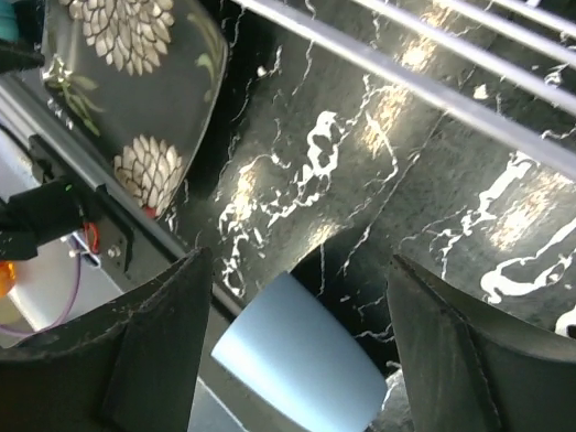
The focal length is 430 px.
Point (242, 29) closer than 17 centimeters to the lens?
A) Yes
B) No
B
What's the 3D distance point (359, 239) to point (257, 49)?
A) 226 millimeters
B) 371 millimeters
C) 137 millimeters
C
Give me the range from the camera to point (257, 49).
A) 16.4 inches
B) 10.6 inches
B
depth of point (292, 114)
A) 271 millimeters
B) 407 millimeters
A
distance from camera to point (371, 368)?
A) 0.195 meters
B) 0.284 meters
B
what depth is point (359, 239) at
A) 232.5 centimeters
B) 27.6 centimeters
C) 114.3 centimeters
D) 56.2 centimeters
B
